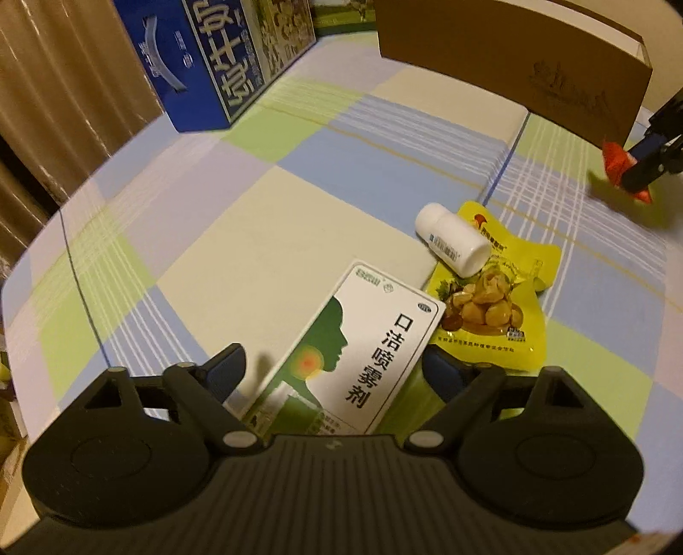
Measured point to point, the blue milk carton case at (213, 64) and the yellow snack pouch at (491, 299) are 33.0 cm apart.
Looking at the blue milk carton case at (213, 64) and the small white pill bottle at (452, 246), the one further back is the blue milk carton case.
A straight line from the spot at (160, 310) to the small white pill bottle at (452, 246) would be 20.3 cm long.
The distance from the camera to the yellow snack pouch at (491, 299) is 16.0 cm.
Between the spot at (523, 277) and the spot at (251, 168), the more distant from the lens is the spot at (251, 168).
